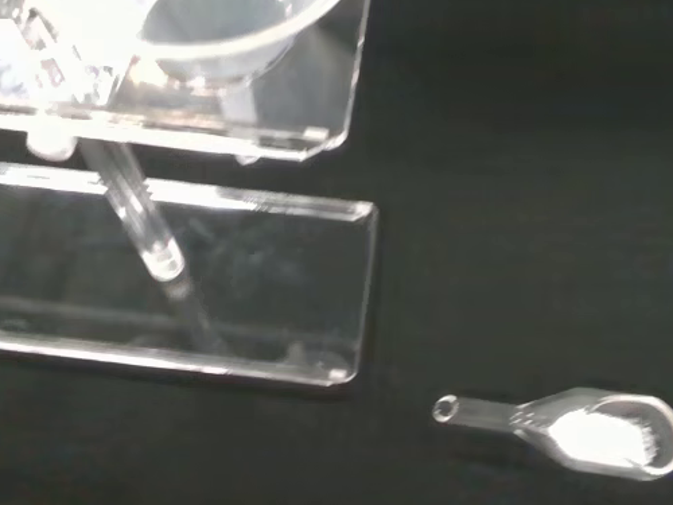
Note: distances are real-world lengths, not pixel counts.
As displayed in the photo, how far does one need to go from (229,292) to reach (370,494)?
4.71 inches

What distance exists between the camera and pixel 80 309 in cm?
40.8

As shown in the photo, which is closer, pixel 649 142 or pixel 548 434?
pixel 548 434

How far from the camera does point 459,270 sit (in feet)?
1.349

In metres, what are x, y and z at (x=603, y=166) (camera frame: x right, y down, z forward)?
(0.143, -0.046, 0.436)

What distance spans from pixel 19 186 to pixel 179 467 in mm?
178

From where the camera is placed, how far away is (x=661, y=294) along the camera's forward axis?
0.401 meters

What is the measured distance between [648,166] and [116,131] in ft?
0.993

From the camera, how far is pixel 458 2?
49.3cm

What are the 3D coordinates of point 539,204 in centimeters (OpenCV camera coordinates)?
(10.6, -2.5, 42.7)

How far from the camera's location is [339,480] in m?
0.366

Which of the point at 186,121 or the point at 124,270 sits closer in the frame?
the point at 186,121

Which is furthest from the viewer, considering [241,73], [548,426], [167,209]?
[167,209]

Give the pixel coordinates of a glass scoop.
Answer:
(587, 432)

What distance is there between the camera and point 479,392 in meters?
0.382

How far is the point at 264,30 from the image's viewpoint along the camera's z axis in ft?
0.661

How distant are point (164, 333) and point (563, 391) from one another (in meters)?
0.189

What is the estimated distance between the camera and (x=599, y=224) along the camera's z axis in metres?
0.420
